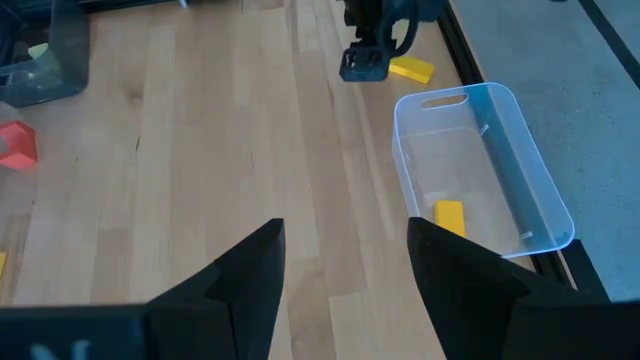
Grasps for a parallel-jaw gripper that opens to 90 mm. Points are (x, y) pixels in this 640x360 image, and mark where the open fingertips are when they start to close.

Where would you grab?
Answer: [[385, 151], [407, 146]]

